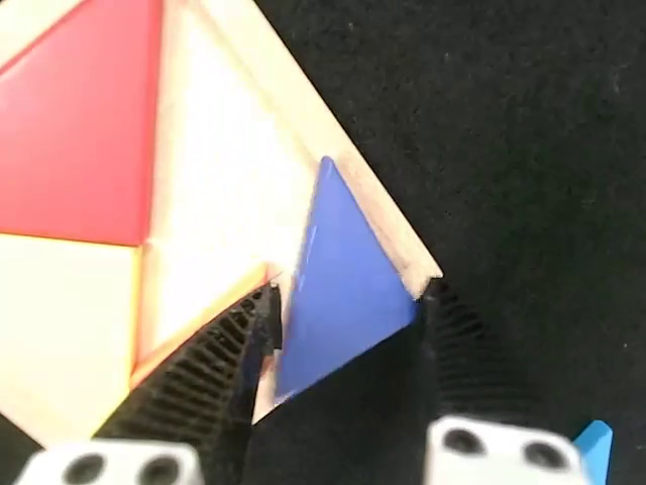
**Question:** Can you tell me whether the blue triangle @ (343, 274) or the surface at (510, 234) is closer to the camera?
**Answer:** the blue triangle @ (343, 274)

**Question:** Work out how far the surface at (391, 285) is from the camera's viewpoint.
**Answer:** 5.0 inches

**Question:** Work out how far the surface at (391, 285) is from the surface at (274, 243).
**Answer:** 1.4 inches

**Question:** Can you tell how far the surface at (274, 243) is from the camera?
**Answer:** 5.3 inches

